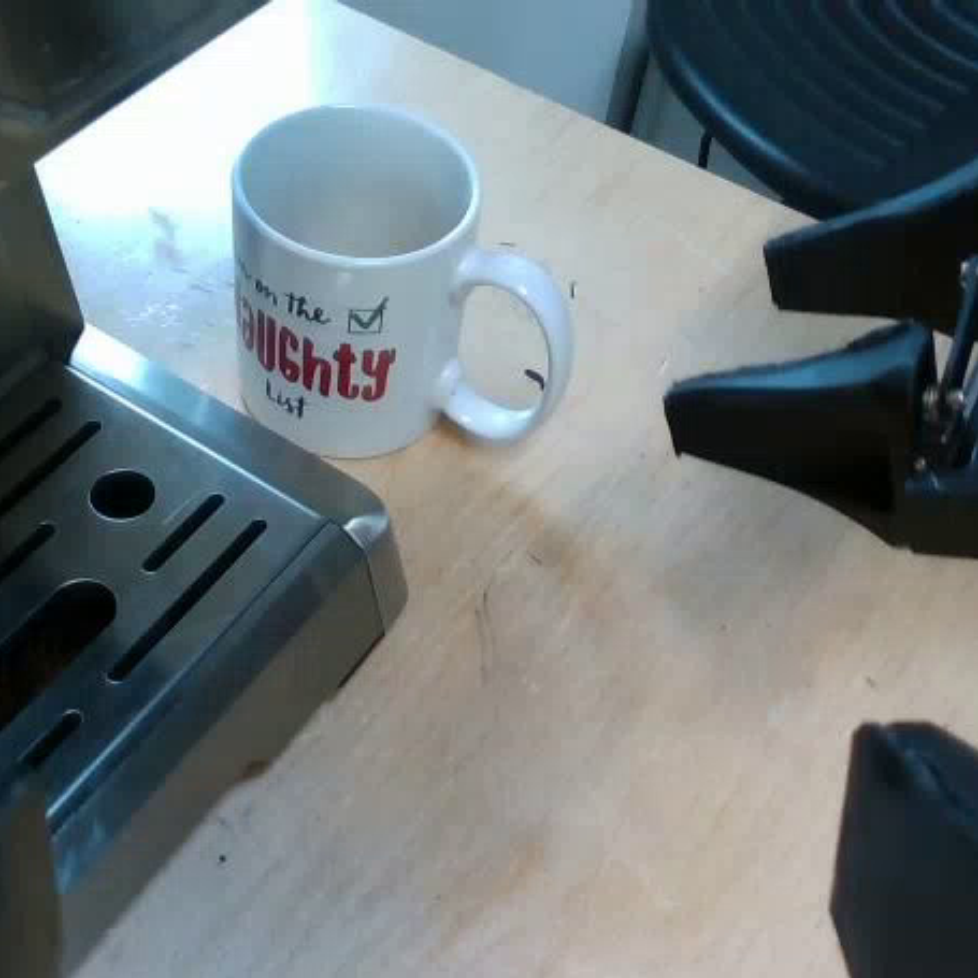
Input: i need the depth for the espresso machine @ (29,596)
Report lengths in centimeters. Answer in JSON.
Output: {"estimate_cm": 35.8}
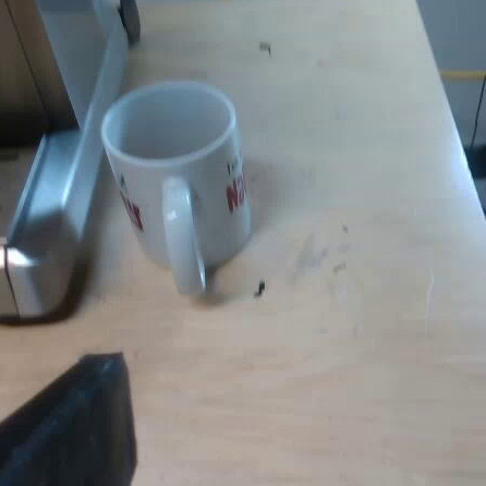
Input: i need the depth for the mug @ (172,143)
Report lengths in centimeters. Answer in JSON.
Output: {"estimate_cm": 46.0}
